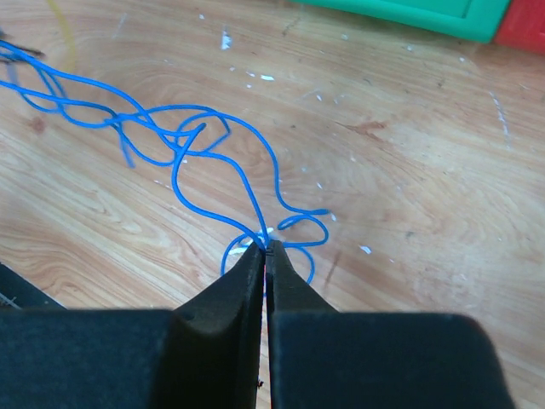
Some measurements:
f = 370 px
[request] What's the z-distance of the surface at 37,241 from the camera? I need it in millimetres. Use a full sentence.
[reply] The surface at 37,241 sits 293 mm from the camera.
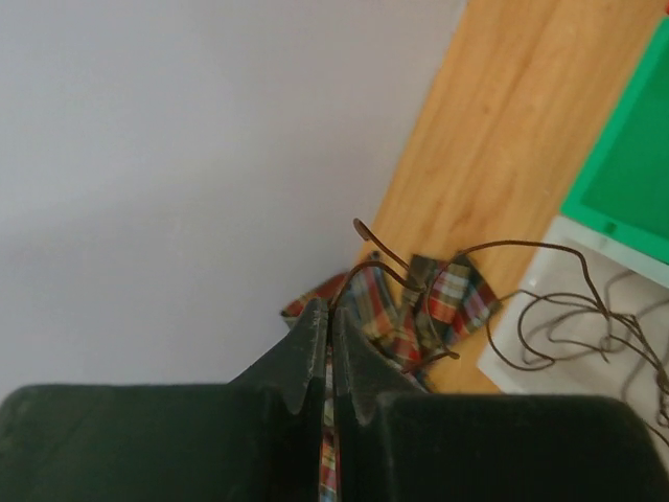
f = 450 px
[request] What's the z-distance of the surface at 290,287 from the camera? I need it in millimetres. Use a full sentence.
[reply] The surface at 290,287 sits 580 mm from the camera.
